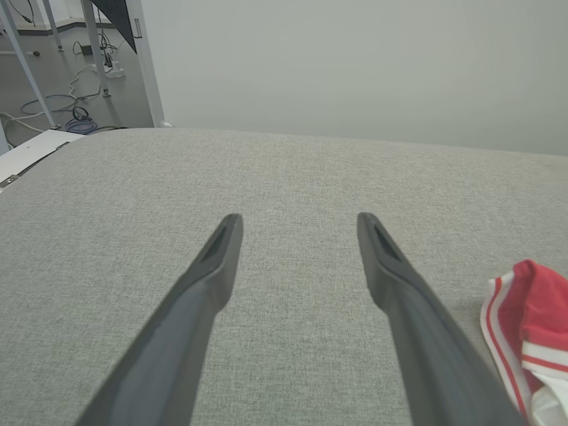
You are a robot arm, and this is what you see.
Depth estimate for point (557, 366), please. Approximately 0.166 m.
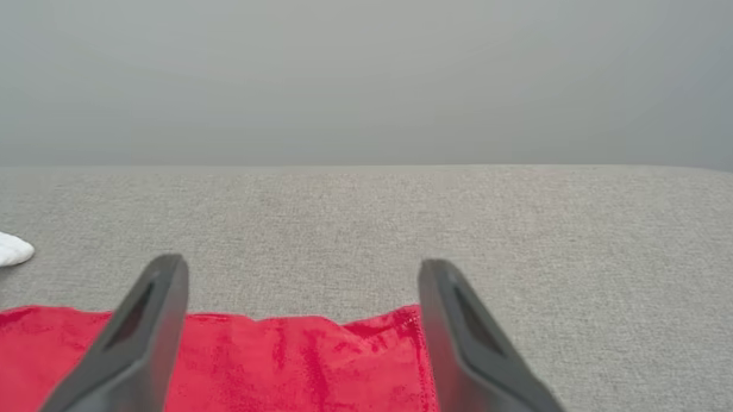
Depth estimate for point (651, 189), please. Approximately 0.459 m.
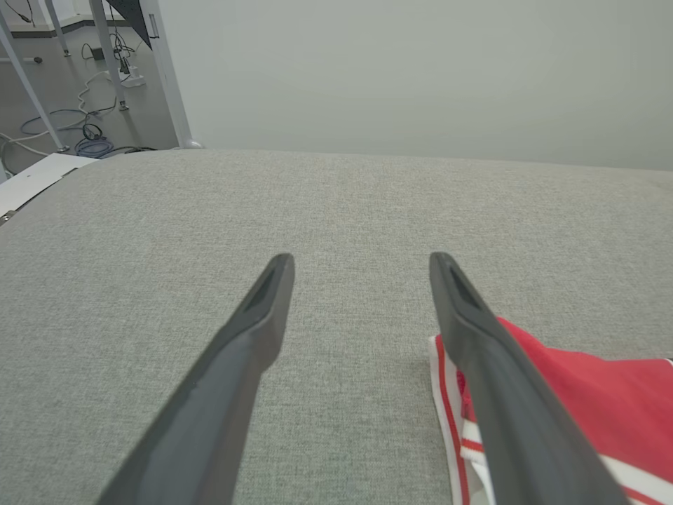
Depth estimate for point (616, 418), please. Approximately 0.160 m.
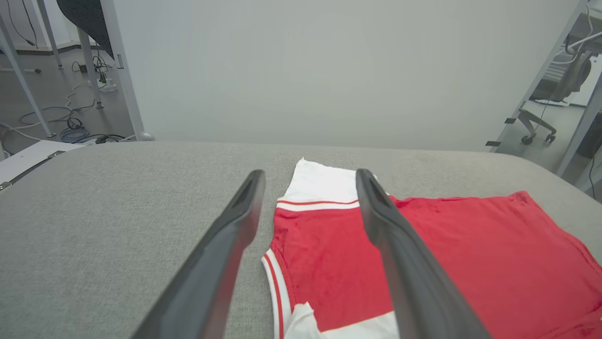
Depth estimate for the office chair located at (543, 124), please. Approximately 1.695 m.
